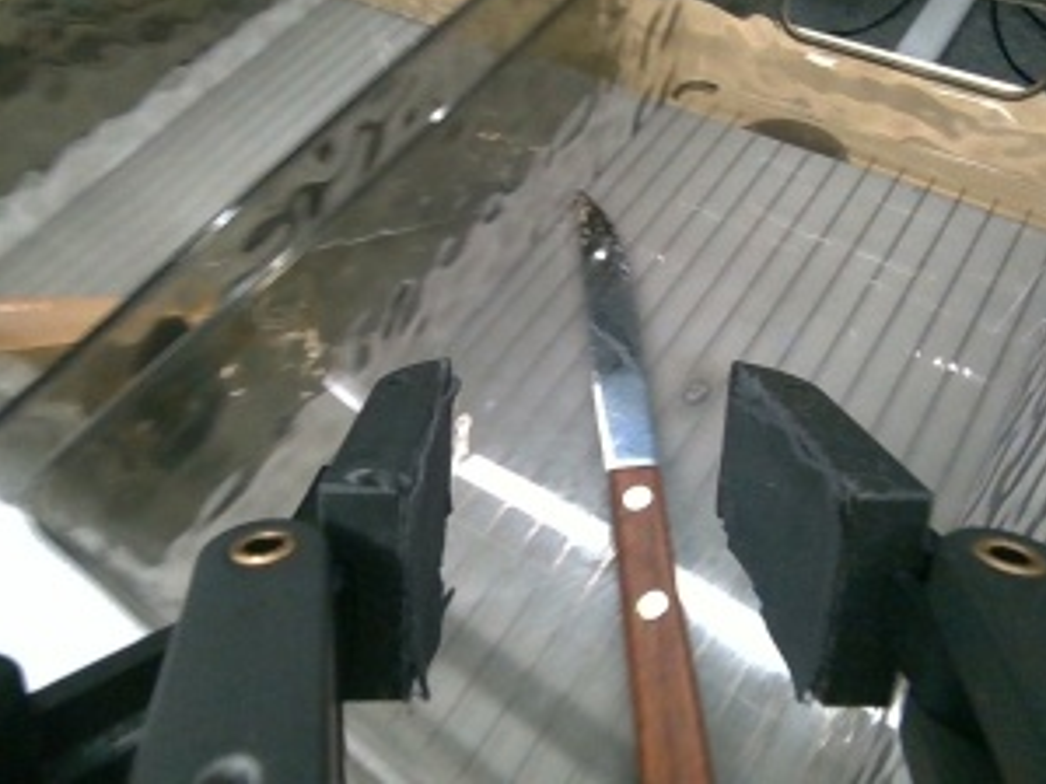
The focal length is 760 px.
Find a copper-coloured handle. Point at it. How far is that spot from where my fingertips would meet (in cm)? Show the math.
Where the fingertips would meet: at (573, 408), depth ≈ 11.2 cm
Copper-coloured handle: at (659, 666), depth ≈ 17.8 cm
Ahead = object depth − fingertip depth = 17.8 − 11.2 = 6.6 cm
Right of the fingertips ≈ 2.5 cm
Down from the fingertips ≈ 6.5 cm
Distance = √(ahead² + right² + down²) = √(6.6² + 2.5² + 6.5²) = 9.6 cm
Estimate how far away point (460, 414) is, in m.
0.226
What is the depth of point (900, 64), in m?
0.246
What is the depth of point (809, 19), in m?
0.255
